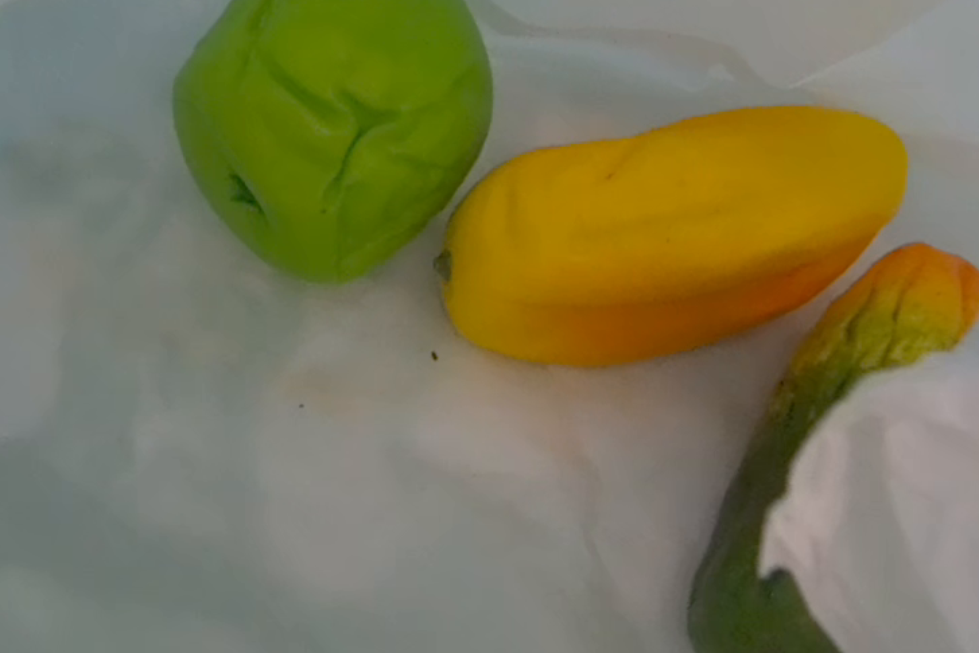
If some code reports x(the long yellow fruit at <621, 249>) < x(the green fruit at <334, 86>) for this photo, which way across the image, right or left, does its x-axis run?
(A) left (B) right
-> A
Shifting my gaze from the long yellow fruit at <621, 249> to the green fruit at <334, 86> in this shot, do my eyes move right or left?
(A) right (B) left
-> B
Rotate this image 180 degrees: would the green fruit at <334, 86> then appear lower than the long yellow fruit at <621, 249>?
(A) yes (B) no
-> A
